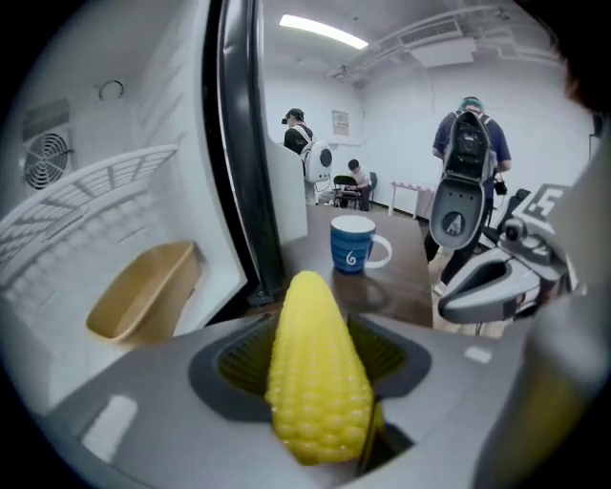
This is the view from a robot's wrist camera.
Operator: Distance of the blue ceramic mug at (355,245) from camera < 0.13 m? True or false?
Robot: false
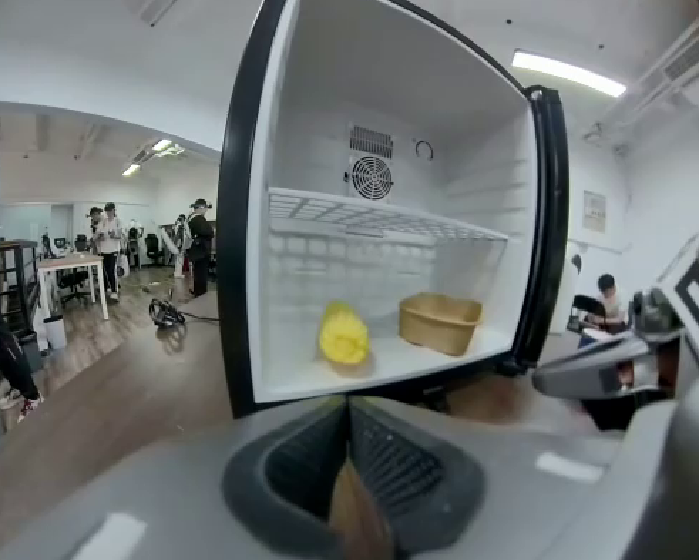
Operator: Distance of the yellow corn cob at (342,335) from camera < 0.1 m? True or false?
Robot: false
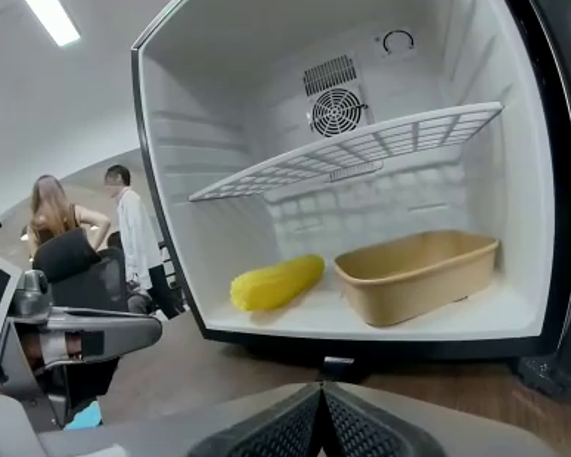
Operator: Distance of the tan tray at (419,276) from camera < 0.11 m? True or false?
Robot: false
